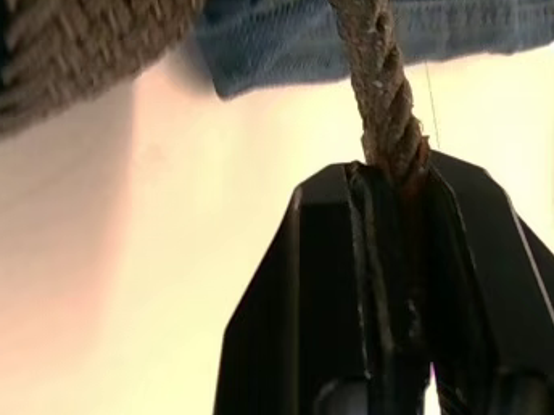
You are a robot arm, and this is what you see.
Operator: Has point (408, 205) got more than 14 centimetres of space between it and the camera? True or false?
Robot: false
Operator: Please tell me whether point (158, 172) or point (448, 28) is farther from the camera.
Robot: point (448, 28)
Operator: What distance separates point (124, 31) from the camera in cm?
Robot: ~9.3 centimetres
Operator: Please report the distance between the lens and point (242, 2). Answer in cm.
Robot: ~12.9 centimetres
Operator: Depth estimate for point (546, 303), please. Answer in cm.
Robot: ~6.0 centimetres
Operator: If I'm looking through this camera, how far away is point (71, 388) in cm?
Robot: ~12.4 centimetres
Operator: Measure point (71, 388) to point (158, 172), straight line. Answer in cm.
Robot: ~4.5 centimetres
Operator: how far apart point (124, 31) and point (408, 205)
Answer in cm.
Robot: ~4.8 centimetres
